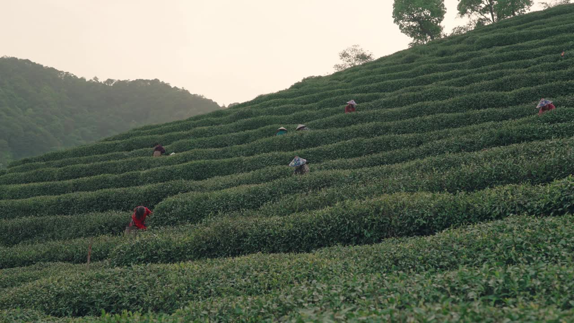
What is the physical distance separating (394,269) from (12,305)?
9299mm

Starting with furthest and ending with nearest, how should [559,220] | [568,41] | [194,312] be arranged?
[568,41]
[559,220]
[194,312]

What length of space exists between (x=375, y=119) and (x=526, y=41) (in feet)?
60.4

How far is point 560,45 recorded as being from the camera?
28.6 m

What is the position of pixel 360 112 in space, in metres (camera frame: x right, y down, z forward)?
(4.96, -3.30, 26.22)

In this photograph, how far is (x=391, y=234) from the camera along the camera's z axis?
38.5 feet

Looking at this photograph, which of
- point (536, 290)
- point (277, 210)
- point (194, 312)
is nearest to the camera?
point (536, 290)

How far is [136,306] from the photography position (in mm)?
8562

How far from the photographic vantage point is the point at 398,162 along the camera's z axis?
18531 millimetres

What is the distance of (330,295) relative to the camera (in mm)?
6332

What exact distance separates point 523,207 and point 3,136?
75017mm

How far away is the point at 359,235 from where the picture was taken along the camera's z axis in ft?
39.9

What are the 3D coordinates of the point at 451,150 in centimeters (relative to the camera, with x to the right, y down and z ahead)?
(756, -51, 1792)

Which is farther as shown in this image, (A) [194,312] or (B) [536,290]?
(A) [194,312]

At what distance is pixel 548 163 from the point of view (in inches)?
507

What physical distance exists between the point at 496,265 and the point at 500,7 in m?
51.5

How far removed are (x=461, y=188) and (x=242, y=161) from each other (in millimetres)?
13056

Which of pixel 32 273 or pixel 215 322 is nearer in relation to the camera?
pixel 215 322

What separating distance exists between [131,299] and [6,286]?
6.29 m

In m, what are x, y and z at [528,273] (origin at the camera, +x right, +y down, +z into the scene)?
(3.72, 1.72, 6.01)

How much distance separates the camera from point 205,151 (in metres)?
26.2

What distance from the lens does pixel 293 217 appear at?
1311 cm

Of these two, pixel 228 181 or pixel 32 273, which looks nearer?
pixel 32 273
